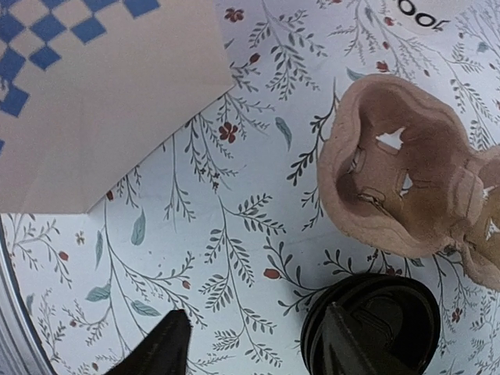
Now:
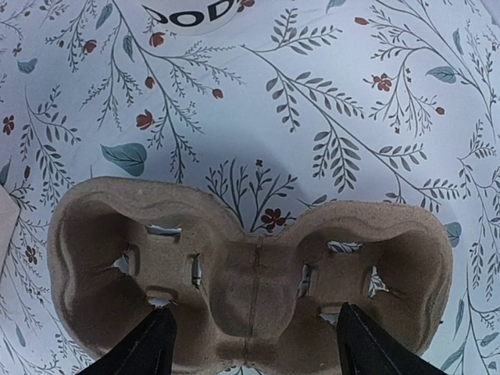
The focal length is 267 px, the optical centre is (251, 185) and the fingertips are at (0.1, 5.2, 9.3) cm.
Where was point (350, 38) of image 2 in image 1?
[487, 74]
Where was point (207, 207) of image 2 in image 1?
[457, 122]
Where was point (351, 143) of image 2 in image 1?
[486, 133]
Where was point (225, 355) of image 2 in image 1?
[452, 231]
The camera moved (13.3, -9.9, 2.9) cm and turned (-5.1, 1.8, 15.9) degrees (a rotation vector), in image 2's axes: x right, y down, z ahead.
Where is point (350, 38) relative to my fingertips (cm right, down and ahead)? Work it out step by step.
Match in image 1: (487, 74)
Lens distortion: too large to triangulate
Depth: about 15.0 cm
Right of the camera: about 6.6 cm
Down from the camera: about -9.8 cm
From the fingertips = (right, down, depth) - fingertips = (6.6, -9.8, 15.0) - (0.1, 5.2, 9.3) = (6.5, -15.0, 5.7) cm
Between the fingers? no
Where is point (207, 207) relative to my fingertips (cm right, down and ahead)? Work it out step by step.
Match in image 1: (457, 122)
Lens distortion: too large to triangulate
Depth: about 10.7 cm
Right of the camera = (x - centre x) * depth / focal length = (207 - 251) * 10.7 / 267 = -1.8 cm
Down from the camera = (y - centre y) * depth / focal length = (207 - 185) * 10.7 / 267 = 0.9 cm
From the fingertips = (right, down, depth) - fingertips = (-1.8, 0.9, 10.7) - (0.1, 5.2, 9.3) = (-1.9, -4.3, 1.4) cm
Between the fingers? no
